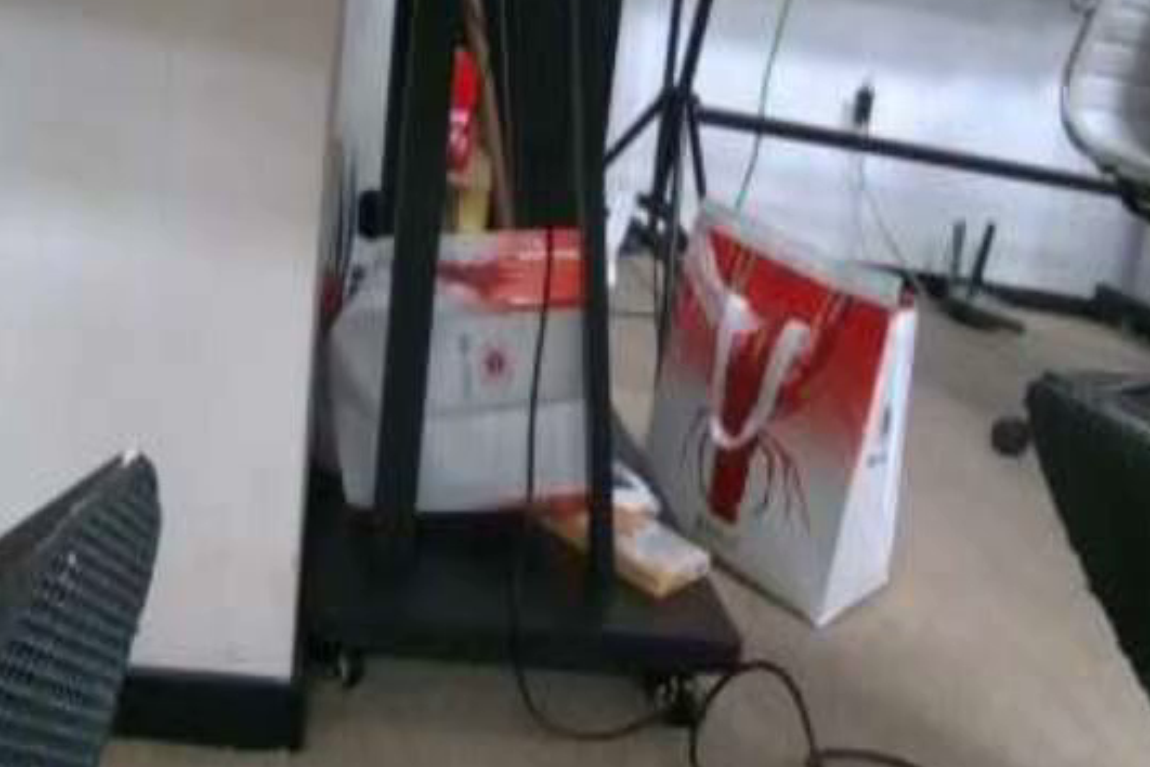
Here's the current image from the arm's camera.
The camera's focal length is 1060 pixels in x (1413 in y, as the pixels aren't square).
The bag near [782, 386] less wide than 59 cm? Yes or no?
Yes.

Checking: how far is the bag near [782, 386] from my camera right now?
122 cm.

